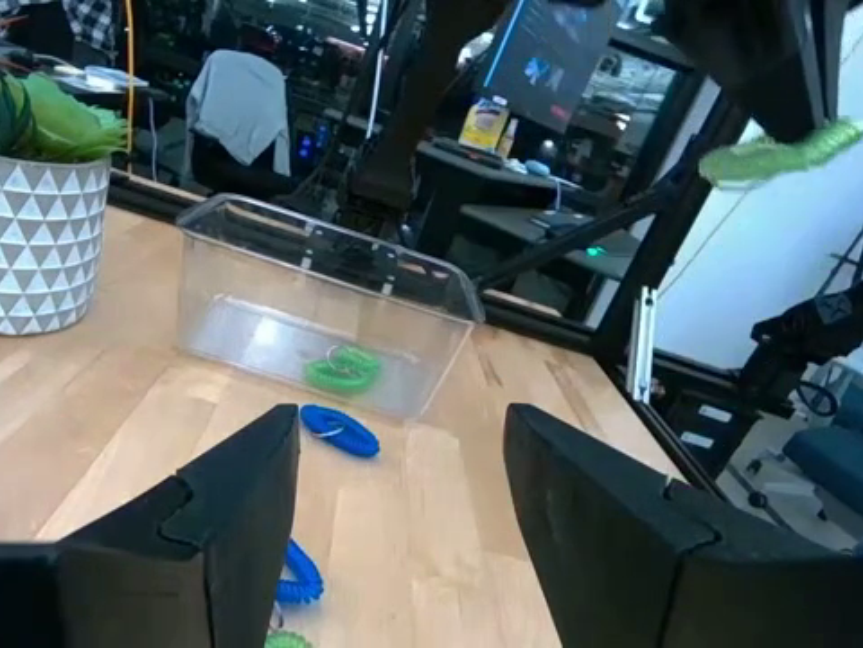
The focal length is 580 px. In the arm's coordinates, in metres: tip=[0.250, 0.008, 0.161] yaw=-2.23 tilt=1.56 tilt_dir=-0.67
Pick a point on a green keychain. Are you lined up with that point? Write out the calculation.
Green keychain: at (781, 152)
Spot straight below the gripper: below the image
Offset right in the image ~ 0.142 m
Offset up in the image ~ 0.148 m
Image right, in the arm's axes = (cos(yaw), sin(yaw)) = (cos(-2.23), sin(-2.23)) = (-0.612, -0.790)
Image up, in the arm's axes = (-sin(yaw), cos(yaw)) = (0.790, -0.612)
Move = offset right * image right + offset up * image up = 0.142 * (-0.612, -0.790) + 0.148 * (0.790, -0.612) = (0.030, -0.203) m
Goal = tip + move = (0.250, 0.008) + (0.030, -0.203) = (0.280, -0.195) m
Length of the move = sqrt(0.030**2 + (-0.203)**2) = 0.205 m
Lined up (within 0.02 m)? 0.205 >= 0.02, so no
